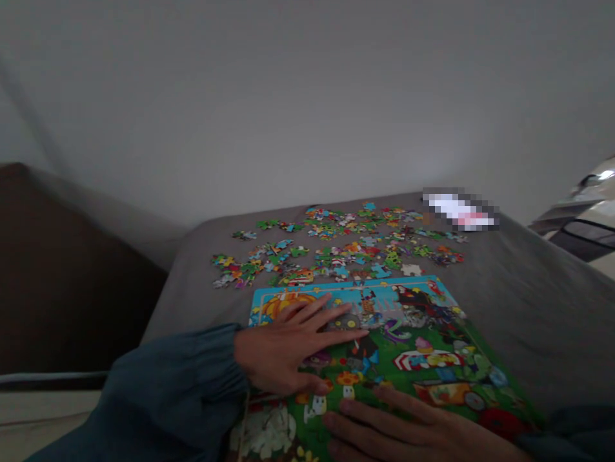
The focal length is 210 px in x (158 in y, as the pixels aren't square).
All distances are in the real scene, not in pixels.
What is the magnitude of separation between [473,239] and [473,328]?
22.6cm

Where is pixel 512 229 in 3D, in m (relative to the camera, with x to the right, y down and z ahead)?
(0.413, -0.005, 0.400)

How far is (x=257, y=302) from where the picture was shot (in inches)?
12.58

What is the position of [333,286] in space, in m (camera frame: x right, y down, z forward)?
(0.044, 0.121, 0.336)

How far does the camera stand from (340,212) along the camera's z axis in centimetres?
49.4

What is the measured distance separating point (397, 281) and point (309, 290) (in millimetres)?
144

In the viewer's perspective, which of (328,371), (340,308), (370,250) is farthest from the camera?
(370,250)

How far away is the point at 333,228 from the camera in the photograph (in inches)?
17.74

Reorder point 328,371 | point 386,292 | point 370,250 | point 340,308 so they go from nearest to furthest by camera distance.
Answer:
point 328,371
point 340,308
point 386,292
point 370,250

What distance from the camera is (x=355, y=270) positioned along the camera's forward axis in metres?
0.357

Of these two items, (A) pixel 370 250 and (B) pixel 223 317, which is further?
(A) pixel 370 250

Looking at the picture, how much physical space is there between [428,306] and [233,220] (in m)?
0.439

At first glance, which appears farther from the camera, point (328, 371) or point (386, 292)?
point (386, 292)

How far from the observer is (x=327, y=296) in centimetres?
29.9

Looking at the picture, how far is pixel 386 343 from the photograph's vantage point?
0.256 metres

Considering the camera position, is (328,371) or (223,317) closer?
(328,371)

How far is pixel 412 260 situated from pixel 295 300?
22.3cm

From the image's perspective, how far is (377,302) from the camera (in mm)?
305

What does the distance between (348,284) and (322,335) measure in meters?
0.116

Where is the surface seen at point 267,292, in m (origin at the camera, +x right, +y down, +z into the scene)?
(-0.064, 0.132, 0.335)

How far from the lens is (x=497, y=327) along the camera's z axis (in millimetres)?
259

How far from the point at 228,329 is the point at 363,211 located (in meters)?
0.406

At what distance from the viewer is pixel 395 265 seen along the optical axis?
0.359 m
